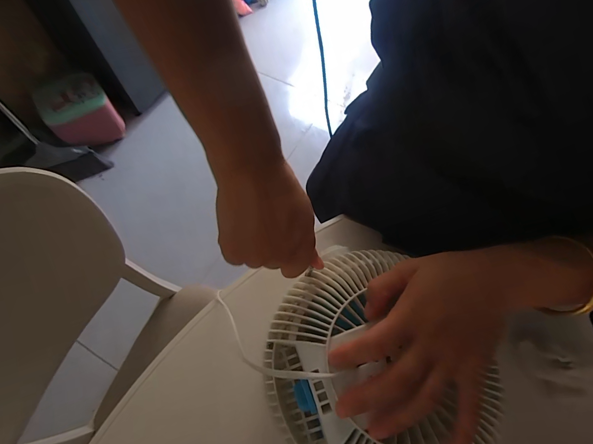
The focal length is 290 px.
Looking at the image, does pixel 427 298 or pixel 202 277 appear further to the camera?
pixel 202 277

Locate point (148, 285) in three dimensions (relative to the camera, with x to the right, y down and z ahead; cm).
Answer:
(-29.2, 12.5, 58.0)

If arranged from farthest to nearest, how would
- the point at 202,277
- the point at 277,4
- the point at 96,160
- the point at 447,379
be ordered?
the point at 277,4 > the point at 96,160 > the point at 202,277 > the point at 447,379

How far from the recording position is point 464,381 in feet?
0.653

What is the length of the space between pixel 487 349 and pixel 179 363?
1.041ft

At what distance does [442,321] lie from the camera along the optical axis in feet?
0.686

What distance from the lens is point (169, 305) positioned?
2.250 ft

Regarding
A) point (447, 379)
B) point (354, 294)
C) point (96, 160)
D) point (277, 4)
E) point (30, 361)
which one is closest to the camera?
point (447, 379)

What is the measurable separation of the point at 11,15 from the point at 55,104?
0.329 meters

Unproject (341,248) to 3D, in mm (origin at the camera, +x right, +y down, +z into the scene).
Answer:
(50, 30, 327)

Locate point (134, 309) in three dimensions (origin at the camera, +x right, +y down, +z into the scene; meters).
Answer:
(-0.607, 0.329, 1.099)

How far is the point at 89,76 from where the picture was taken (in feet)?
4.238

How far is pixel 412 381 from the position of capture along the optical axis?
0.197 m

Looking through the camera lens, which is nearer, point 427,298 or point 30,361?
point 427,298

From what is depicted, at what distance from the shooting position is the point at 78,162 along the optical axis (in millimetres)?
1262

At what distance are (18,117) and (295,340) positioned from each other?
1620 millimetres

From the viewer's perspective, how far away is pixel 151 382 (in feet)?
1.089

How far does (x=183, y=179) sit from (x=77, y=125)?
1.537 ft

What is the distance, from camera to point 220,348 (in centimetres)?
36.7

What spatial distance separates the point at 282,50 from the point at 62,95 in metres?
1.348

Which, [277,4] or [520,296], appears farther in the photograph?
[277,4]

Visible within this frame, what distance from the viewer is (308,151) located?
141.5 cm

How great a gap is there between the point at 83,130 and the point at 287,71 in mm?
1379
